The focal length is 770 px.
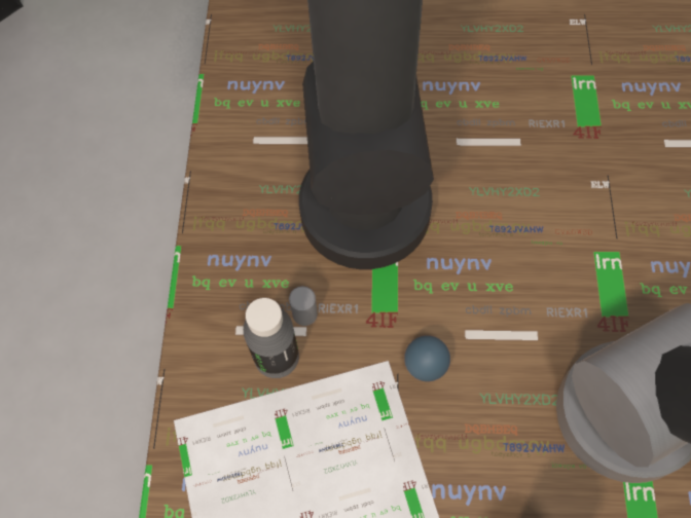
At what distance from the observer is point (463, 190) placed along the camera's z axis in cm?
81.8

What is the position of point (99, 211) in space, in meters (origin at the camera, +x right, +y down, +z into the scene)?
(-0.526, -0.102, 1.628)

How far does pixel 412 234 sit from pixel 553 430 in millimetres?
226

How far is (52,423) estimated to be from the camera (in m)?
1.430

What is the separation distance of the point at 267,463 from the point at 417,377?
0.517 ft

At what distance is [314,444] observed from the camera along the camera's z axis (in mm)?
704

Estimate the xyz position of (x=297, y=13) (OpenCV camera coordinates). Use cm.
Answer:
(-5.8, -29.8, 93.1)

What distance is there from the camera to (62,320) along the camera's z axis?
1.521m

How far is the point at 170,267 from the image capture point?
156.7cm

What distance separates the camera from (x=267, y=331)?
2.093ft

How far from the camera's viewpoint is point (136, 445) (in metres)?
1.410

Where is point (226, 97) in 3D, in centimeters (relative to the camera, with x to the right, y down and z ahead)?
(-13.6, -18.6, 87.8)

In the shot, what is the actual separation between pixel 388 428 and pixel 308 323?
127 millimetres

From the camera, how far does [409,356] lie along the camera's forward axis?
0.704 meters

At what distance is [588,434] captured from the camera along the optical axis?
67.0 cm

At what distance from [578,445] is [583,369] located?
0.095 metres

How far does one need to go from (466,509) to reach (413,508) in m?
0.046

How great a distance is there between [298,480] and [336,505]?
0.040 meters
